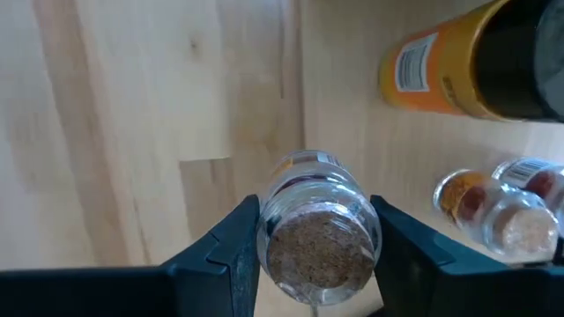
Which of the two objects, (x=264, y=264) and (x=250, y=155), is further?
(x=250, y=155)

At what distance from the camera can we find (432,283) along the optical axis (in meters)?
0.06

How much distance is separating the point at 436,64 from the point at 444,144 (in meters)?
0.10

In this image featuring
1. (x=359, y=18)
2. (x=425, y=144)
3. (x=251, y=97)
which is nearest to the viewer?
(x=359, y=18)

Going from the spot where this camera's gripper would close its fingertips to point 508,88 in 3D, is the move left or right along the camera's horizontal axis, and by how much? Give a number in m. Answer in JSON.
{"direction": "right", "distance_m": 0.060}

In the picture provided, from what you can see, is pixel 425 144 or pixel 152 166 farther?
pixel 152 166

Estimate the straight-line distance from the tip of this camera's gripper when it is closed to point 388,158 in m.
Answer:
0.11

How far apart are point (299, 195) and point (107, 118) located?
20.5 centimetres

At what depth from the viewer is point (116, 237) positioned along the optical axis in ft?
0.81

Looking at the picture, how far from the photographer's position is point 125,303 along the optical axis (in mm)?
36

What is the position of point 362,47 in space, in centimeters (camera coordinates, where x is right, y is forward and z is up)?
(4.8, 18.4, 7.3)

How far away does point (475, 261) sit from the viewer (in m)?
0.06

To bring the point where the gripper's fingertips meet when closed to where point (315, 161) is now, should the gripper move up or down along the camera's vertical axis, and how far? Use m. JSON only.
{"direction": "up", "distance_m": 0.018}

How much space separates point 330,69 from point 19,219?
27.9 cm

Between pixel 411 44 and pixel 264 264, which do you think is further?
pixel 411 44

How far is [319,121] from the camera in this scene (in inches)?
7.62

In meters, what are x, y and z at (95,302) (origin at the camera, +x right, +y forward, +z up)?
(-0.025, 0.036, -0.018)

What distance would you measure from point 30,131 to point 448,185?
32.0cm

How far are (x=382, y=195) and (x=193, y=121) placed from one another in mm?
158

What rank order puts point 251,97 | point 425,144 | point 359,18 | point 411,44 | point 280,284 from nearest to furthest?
point 280,284 → point 411,44 → point 359,18 → point 425,144 → point 251,97

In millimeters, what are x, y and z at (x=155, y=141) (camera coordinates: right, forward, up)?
(-107, 232, 16)

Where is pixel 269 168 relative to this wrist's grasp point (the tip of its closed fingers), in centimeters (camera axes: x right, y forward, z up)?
(-2.6, 13.5, 1.2)

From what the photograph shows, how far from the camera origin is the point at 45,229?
241 mm

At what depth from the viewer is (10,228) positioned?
0.24 meters

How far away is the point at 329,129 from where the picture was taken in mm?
195

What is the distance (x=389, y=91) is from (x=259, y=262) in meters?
0.14

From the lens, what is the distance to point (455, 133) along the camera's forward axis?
0.20 m
